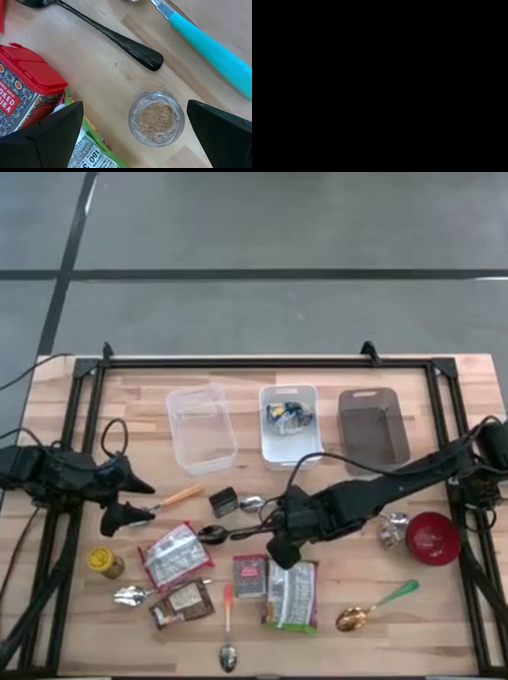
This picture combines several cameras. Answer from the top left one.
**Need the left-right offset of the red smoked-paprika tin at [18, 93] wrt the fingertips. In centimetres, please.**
Probably 10.2 centimetres to the left.

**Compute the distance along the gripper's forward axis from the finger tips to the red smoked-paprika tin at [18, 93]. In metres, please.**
About 0.023 metres, forward only.

